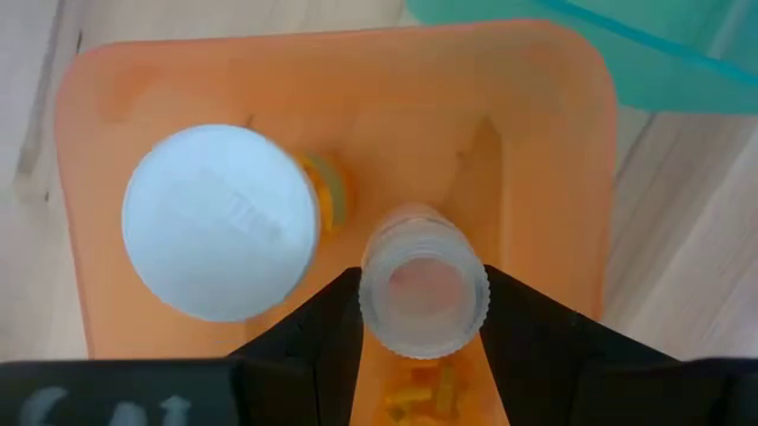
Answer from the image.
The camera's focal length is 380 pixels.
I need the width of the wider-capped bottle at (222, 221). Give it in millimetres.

43mm

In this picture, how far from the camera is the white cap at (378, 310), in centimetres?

9.1cm

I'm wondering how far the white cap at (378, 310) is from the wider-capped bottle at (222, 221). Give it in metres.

0.041m

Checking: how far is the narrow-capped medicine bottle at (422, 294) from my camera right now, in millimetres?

90mm

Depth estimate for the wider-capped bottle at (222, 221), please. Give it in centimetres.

8.5cm

